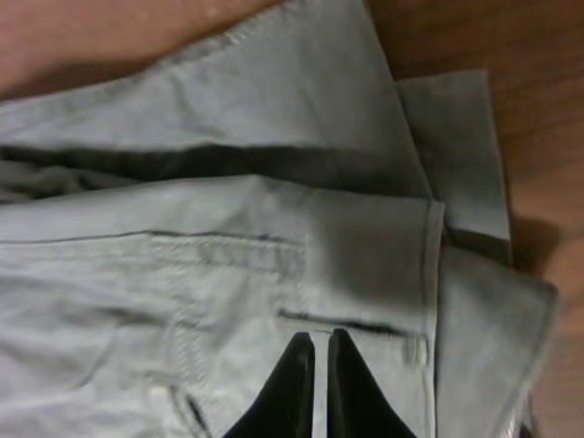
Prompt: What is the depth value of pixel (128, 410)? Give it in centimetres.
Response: about 20.0 centimetres

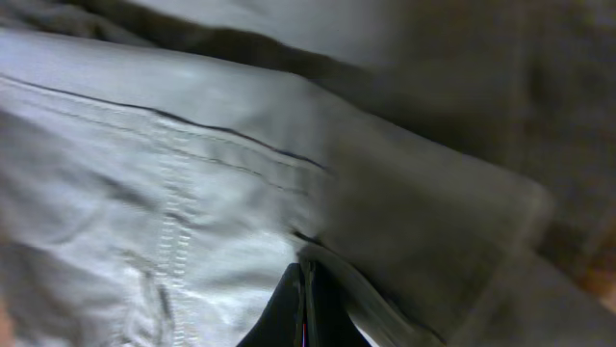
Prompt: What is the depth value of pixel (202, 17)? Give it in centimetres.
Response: about 10.9 centimetres

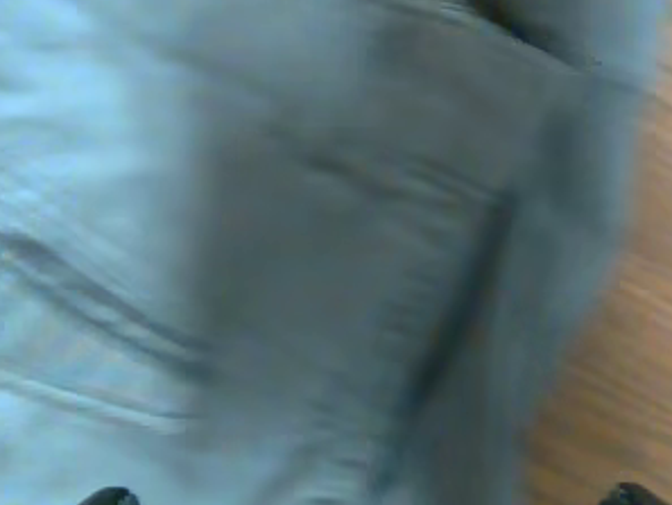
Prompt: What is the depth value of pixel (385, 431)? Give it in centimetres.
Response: about 18.2 centimetres

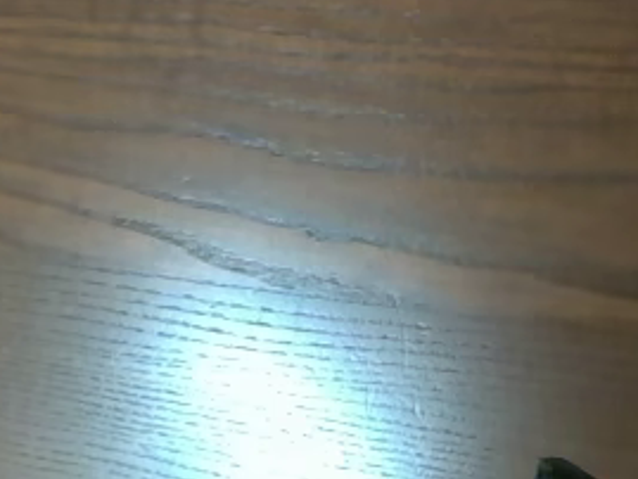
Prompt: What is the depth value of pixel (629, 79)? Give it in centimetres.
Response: about 24.0 centimetres

